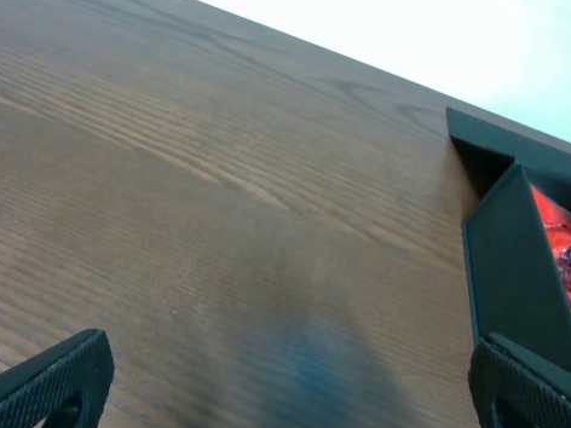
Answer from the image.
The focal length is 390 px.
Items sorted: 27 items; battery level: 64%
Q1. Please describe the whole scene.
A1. A brown wood-grain surface fills most of the view, with a pale area beyond its far edge. On the right, partly cut off by the frame, is a dark green container with something red and shiny inside. Dark ribbed gripper fingertips show at the two lower corners.

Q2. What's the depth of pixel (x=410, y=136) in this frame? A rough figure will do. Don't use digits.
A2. Eighteen inches

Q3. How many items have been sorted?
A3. 27 items

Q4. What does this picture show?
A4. It shows a mostly empty wood-grain surface seen between two gripper fingertips, with part of a dark container holding something red at the right edge.

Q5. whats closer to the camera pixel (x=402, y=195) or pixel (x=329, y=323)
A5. Pixel (x=329, y=323)

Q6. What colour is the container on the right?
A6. It is dark green.

